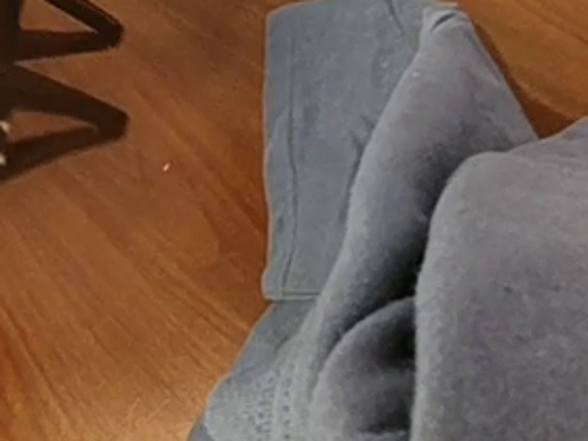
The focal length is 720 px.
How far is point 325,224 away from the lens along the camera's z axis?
1.228 ft

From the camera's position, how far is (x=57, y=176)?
50.2 cm

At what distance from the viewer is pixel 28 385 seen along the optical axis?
467mm

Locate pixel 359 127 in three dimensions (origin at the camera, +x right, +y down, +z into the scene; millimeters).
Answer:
(35, -50, 380)

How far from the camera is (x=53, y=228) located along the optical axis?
0.491m

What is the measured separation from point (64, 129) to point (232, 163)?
115mm

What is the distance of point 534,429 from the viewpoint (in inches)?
3.36

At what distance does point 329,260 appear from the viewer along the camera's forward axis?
1.201 feet

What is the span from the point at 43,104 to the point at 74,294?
7.50 inches

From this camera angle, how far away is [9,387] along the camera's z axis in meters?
0.477

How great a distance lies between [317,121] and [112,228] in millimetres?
158

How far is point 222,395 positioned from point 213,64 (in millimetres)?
209

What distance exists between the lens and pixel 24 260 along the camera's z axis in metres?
0.499

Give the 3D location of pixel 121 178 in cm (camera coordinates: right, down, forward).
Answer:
(-11.5, -2.7, 46.7)

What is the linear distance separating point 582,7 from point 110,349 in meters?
0.338

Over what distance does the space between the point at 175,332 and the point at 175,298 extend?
0.020 meters

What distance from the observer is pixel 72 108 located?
315mm

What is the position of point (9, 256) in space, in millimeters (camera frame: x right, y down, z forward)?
(-214, 28, 510)
